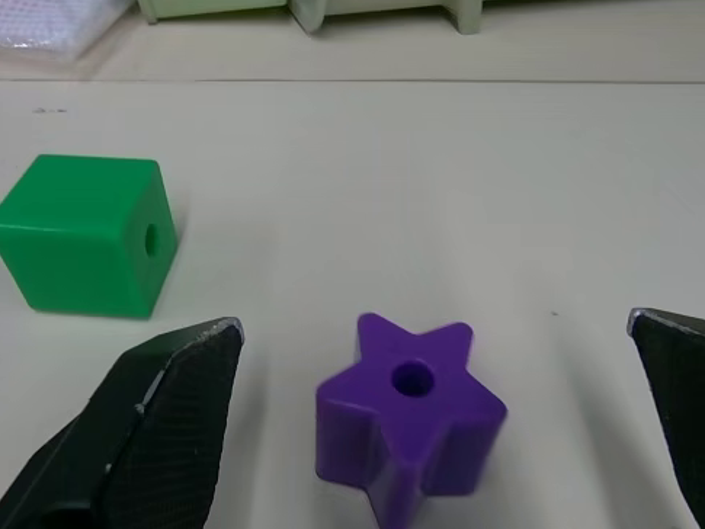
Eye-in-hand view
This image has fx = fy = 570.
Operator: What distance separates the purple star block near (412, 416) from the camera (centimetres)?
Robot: It's roughly 9.6 cm from the lens.
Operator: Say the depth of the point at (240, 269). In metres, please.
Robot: Its depth is about 0.166 m.
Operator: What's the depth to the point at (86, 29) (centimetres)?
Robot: Somewhere near 26.2 cm.
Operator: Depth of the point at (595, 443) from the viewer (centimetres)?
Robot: About 12.6 cm.
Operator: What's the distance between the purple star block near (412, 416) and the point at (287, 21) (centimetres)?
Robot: Around 25.8 cm.
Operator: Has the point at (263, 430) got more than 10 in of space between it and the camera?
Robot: no
